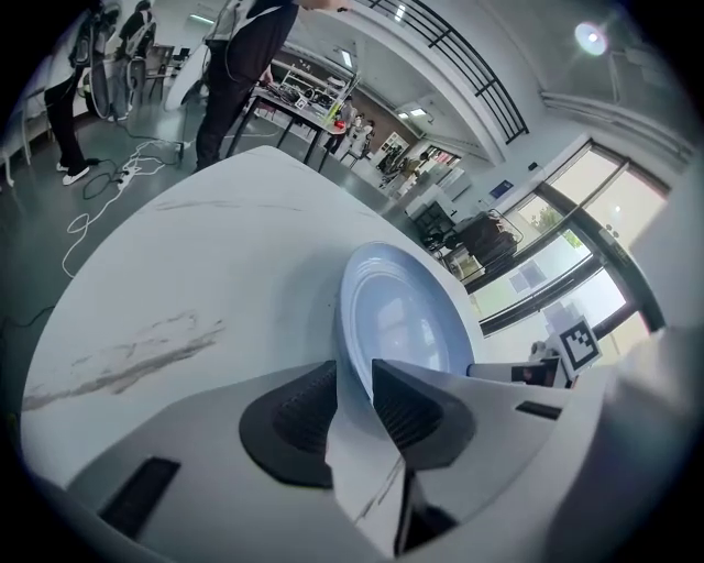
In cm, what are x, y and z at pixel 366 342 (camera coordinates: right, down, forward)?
(1.2, 6.0, 15.6)

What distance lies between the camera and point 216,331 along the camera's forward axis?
89 mm

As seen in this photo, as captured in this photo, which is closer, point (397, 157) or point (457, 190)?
point (457, 190)

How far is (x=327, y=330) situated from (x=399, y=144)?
6527mm

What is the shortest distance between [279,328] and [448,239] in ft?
11.82

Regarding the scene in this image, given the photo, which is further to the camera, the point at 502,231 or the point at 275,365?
the point at 502,231

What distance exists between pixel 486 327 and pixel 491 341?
0.24 meters

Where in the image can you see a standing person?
(237,56)

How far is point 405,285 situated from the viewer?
0.818ft

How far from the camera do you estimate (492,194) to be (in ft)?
8.38

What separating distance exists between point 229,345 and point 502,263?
3277 millimetres

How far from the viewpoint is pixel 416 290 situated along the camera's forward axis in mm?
261

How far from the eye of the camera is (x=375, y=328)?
0.17m

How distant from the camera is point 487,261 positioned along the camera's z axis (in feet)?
7.28

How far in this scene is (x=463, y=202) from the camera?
3.14 m

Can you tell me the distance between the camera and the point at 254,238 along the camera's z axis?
143mm

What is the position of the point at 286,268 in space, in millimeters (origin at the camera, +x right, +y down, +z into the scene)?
(-63, -11, 149)
